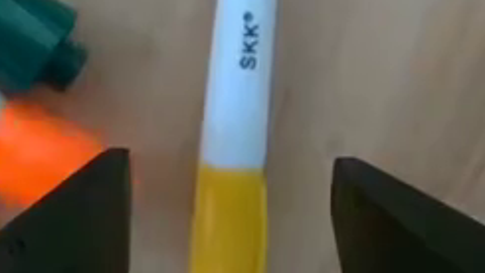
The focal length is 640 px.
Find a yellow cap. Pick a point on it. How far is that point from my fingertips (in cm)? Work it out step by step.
Where the fingertips would meet: pixel (237, 183), depth ≈ 11.0 cm
Yellow cap: pixel (228, 254), depth ≈ 12.3 cm
Forward = object depth − fingertip depth = 12.3 − 11.0 = 1.3 cm
Right of the fingertips ≈ 0.0 cm
Down from the fingertips ≈ 1.6 cm
Distance = √(forward² + right² + down²) = √(1.3² + 0.0² + 1.6²) = 2.1 cm
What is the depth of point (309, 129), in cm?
14.0
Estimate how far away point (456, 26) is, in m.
0.140
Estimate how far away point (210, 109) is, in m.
0.123
